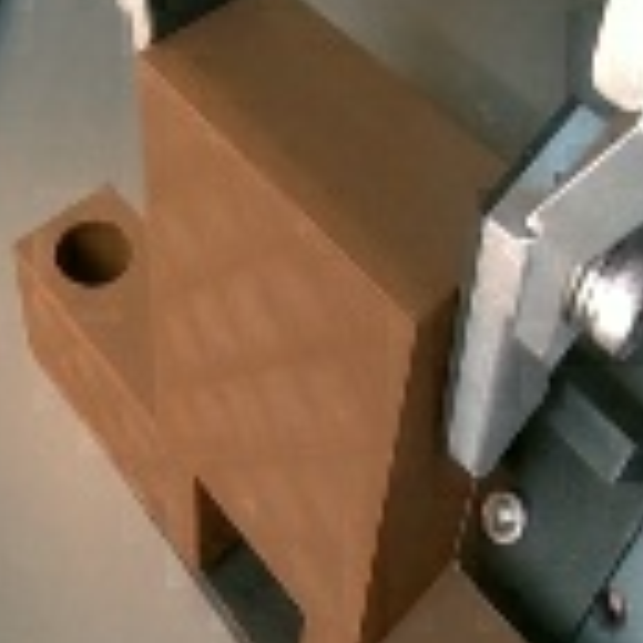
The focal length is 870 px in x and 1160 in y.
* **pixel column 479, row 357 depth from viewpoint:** 12 centimeters
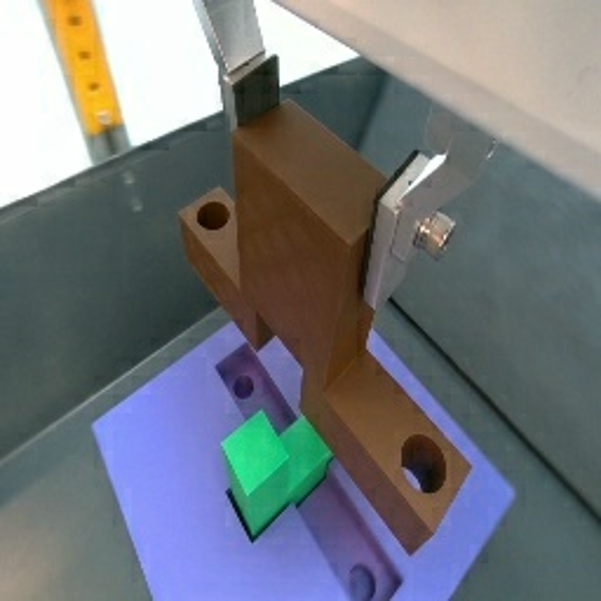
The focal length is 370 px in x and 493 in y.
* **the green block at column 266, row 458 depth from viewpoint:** 22 centimeters
